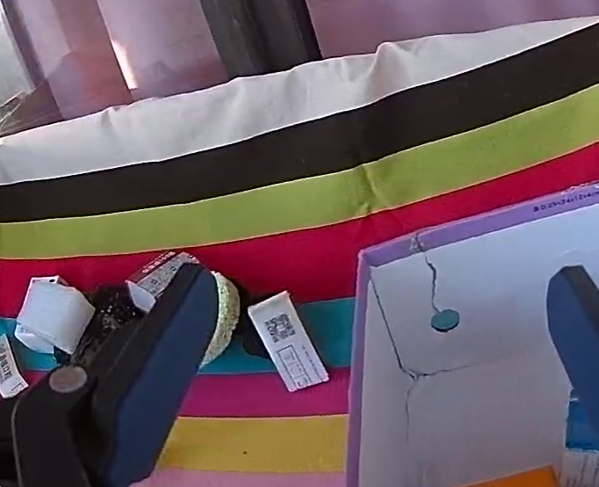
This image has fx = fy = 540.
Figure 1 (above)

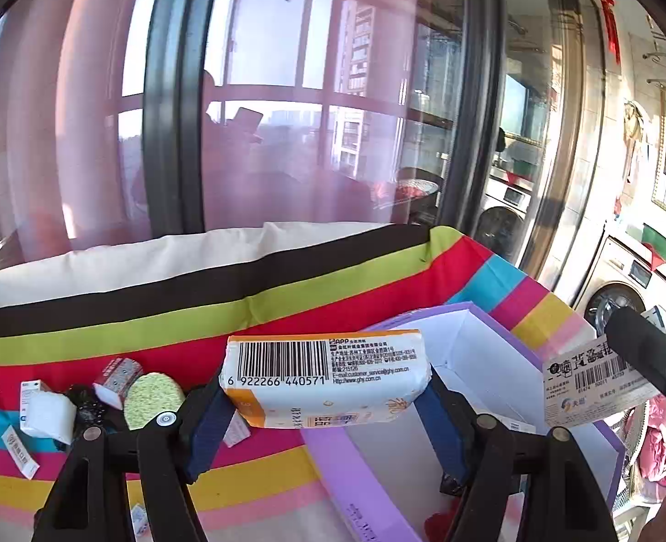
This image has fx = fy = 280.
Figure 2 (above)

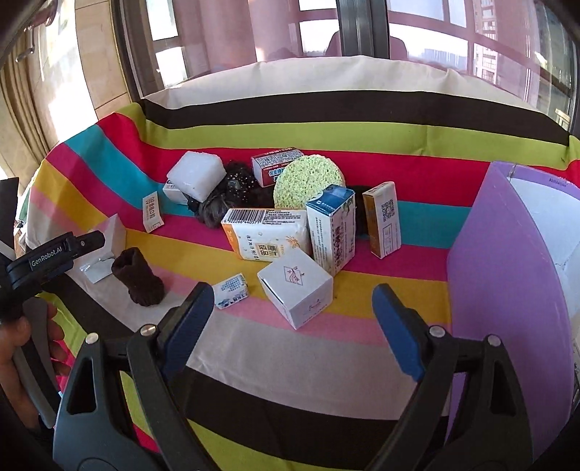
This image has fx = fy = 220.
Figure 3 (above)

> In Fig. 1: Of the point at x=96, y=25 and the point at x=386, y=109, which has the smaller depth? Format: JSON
{"result": "point at x=386, y=109"}
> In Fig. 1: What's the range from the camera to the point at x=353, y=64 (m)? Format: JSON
{"result_m": 0.364}
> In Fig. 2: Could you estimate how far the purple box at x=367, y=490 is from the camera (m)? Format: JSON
{"result_m": 0.140}
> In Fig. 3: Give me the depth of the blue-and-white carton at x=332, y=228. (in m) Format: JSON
{"result_m": 0.148}
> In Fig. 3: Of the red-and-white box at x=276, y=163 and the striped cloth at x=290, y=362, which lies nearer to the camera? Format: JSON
{"result": "striped cloth"}
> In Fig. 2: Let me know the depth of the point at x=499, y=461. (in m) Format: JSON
{"result_m": 0.051}
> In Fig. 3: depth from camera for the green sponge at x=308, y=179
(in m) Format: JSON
{"result_m": 0.205}
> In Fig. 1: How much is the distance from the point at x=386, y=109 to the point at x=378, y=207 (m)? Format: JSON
{"result_m": 0.073}
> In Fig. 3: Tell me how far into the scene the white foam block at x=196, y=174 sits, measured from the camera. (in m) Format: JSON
{"result_m": 0.207}
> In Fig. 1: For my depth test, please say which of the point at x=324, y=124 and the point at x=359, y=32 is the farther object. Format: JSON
{"result": "point at x=359, y=32"}
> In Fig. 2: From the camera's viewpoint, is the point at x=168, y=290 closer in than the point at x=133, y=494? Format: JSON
{"result": false}
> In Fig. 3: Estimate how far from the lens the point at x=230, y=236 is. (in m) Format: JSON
{"result_m": 0.183}
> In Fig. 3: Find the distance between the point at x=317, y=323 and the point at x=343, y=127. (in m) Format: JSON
{"result_m": 0.218}
